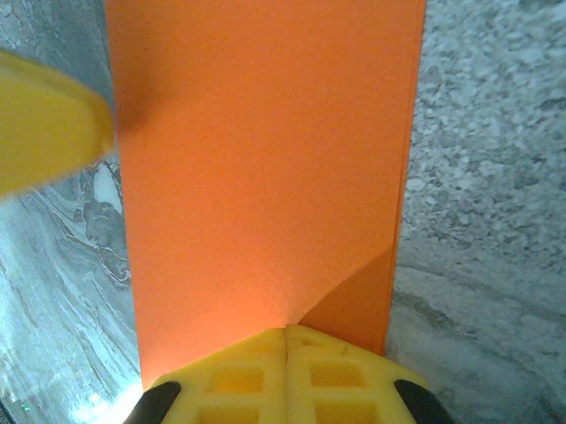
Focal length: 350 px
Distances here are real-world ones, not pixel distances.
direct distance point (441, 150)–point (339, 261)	1.3 in.
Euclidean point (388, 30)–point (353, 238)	1.6 in.
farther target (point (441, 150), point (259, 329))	Point (259, 329).
